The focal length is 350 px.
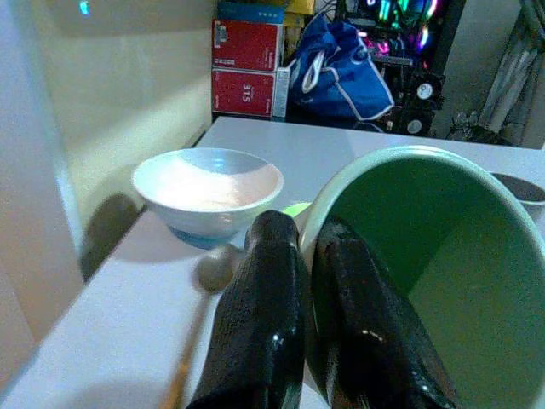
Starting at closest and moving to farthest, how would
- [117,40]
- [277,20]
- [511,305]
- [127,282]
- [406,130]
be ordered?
[511,305] < [127,282] < [117,40] < [277,20] < [406,130]

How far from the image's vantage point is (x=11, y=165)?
0.878ft

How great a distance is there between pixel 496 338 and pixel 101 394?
21.9 centimetres

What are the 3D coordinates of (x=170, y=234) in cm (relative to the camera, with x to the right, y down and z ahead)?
(-10.8, 3.8, 36.4)

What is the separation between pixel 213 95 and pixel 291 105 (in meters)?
0.199

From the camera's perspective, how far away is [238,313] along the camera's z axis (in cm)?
6.1

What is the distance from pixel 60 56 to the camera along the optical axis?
0.274 meters

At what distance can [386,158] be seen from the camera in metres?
0.092

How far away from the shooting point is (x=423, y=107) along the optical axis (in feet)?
3.404

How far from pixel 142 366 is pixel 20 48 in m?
0.234

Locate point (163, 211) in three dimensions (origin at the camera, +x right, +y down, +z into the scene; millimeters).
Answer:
(-98, 11, 309)

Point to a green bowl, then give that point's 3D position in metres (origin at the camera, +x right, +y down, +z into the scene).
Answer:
(408,281), at (0.056, 0.034, 0.139)

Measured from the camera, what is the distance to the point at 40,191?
0.924ft

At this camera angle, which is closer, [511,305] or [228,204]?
[511,305]

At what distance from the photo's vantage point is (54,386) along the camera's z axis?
0.214m

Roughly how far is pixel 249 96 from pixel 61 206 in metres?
0.606

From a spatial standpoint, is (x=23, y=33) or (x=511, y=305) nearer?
(x=511, y=305)

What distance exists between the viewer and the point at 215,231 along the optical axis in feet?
1.045
